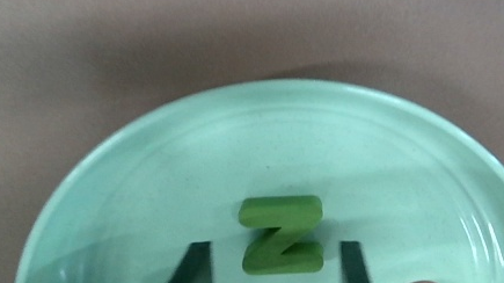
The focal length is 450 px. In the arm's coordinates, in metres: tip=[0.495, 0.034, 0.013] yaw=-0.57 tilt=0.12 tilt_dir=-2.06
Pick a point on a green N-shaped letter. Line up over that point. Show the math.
Green N-shaped letter: pixel (282, 233)
Spot straight below the gripper: (275, 249)
Error right in the image ≈ 0.003 m
Error up in the image ≈ 0.007 m
Image right, in the arm's axes = (cos(yaw), sin(yaw)) = (cos(-0.57), sin(-0.57)) = (0.842, -0.540)
Image up, in the arm's axes = (-sin(yaw), cos(yaw)) = (0.540, 0.842)
Move = error right × image right + error up × image up = 0.003 × (0.842, -0.540) + 0.007 × (0.540, 0.842) = (0.006, 0.004) m
Goal = tip + move = (0.495, 0.034) + (0.006, 0.004) = (0.501, 0.038) m
Length of the move = √(0.006² + 0.004²) = 0.007 m
Lined up to begin with (within 0.02 m)? 0.007 < 0.02, so yes
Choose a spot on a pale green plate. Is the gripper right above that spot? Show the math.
Pale green plate: pixel (138, 180)
Spot straight below the gripper: (275, 249)
Error right in the image ≈ -0.050 m
Error up in the image ≈ 0.028 m
Image right, in the arm's axes = (cos(yaw), sin(yaw)) = (cos(-0.57), sin(-0.57)) = (0.842, -0.540)
Image up, in the arm's axes = (-sin(yaw), cos(yaw)) = (0.540, 0.842)
Move = error right × image right + error up × image up = -0.050 × (0.842, -0.540) + 0.028 × (0.540, 0.842) = (-0.027, 0.051) m
Goal = tip + move = (0.495, 0.034) + (-0.027, 0.051) = (0.468, 0.085) m
Length of the move = √((-0.027)² + 0.051²) = 0.058 m
Lined up (within 0.02 m)? 0.058 ≥ 0.02, so no
